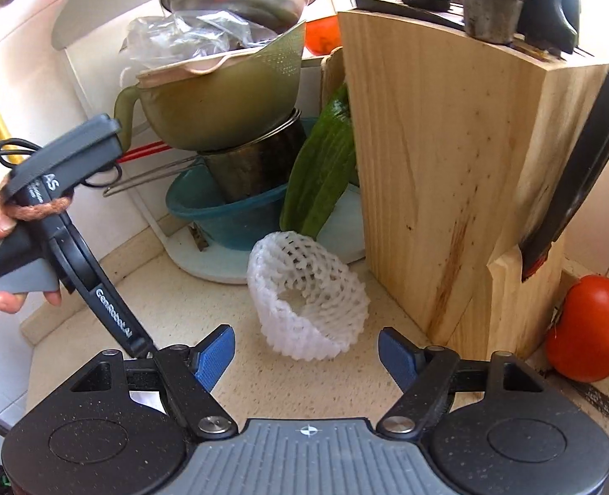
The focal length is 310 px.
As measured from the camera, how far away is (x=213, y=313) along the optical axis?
0.305 metres

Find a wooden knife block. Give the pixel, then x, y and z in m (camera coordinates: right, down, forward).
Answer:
[456,166], at (0.058, -0.031, 0.106)

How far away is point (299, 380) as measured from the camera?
216 mm

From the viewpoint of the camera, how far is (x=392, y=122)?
0.428 feet

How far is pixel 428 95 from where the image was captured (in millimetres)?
99

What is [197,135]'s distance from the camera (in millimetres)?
262

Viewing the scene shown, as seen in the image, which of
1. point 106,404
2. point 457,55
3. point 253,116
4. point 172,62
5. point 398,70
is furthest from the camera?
point 253,116

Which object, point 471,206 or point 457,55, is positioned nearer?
point 457,55

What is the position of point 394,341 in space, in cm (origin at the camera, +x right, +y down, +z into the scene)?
(3.2, 3.4, 10.5)

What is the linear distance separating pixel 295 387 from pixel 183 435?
0.572 ft

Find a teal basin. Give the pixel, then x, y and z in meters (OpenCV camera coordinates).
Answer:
(222,217), at (-0.074, -0.028, 0.273)

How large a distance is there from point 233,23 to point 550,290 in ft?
0.987

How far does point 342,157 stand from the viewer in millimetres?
202

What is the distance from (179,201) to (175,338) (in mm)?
147

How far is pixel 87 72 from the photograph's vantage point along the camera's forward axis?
0.271 meters

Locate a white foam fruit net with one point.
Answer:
(307, 298)

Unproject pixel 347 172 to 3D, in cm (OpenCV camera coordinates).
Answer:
(3.0, -5.2, 20.8)

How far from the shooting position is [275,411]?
19.8cm

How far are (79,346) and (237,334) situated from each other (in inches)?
9.85

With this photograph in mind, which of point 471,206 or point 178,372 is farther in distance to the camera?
point 471,206
